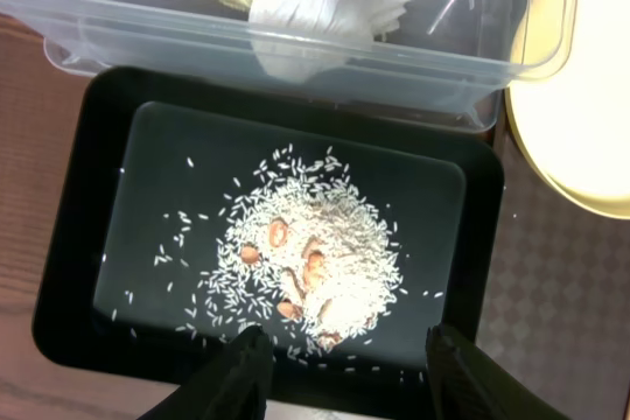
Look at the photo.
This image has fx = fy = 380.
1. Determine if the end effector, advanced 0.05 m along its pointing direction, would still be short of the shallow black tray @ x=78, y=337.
yep
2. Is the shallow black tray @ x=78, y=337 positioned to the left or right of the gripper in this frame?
left
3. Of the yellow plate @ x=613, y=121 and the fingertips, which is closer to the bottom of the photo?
the fingertips
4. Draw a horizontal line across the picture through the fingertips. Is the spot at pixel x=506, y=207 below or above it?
above
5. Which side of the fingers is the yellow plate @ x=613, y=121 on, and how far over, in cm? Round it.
right: 21 cm
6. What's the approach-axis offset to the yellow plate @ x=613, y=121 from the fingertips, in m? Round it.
0.22 m
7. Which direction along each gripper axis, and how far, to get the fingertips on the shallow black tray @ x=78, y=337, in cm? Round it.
left: 18 cm; down: 11 cm; forward: 12 cm
